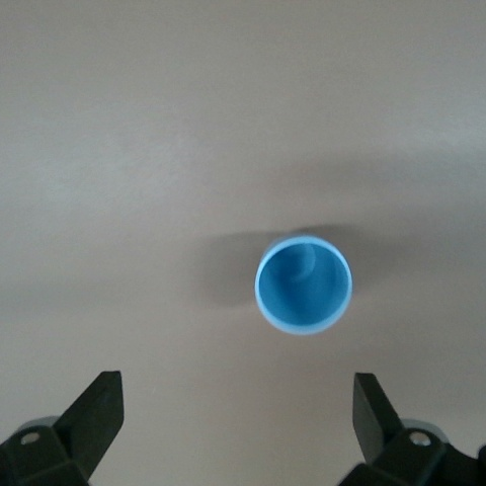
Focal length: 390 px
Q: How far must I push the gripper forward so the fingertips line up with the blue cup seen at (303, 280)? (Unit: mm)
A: 245 mm
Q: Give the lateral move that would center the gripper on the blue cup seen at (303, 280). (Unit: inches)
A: 2.1 in right
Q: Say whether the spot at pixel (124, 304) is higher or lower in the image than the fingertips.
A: higher
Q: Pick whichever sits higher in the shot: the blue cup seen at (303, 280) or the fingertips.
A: the blue cup seen at (303, 280)
